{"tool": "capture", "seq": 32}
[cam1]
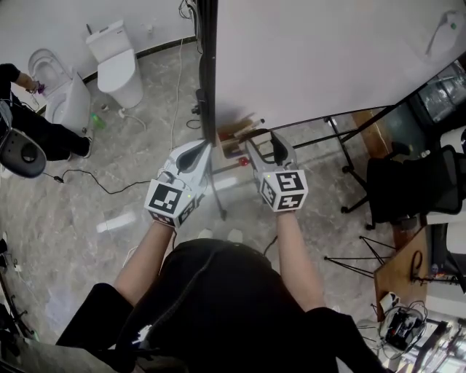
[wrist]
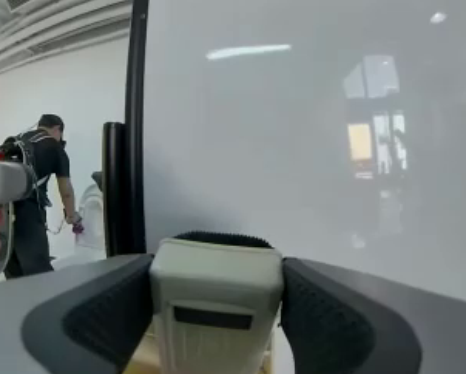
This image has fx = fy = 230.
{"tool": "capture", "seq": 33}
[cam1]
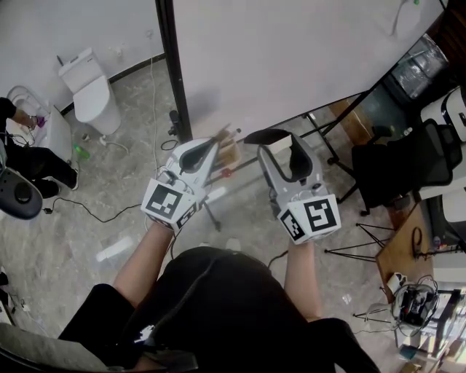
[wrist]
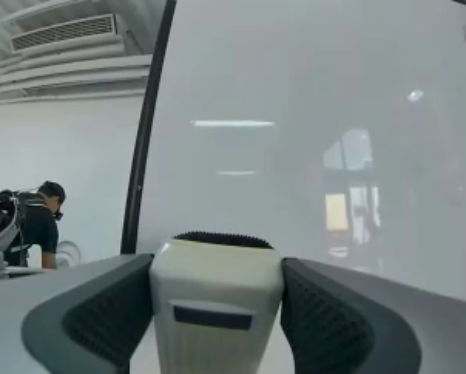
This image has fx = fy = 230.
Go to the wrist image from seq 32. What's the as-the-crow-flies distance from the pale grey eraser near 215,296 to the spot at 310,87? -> around 17.7 centimetres
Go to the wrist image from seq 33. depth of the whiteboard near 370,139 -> around 29.1 centimetres
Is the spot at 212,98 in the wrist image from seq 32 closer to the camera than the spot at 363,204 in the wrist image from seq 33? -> yes
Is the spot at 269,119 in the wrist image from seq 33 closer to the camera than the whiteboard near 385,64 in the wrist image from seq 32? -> no
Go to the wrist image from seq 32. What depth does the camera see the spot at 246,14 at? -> around 18.2 centimetres
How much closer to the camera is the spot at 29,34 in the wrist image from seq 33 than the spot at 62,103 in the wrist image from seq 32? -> 66.3 centimetres
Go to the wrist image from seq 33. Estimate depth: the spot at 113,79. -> around 215.9 centimetres
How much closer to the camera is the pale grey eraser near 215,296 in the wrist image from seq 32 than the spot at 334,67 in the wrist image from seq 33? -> 22.0 centimetres
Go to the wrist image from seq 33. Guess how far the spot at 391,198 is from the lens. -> around 27.9 centimetres
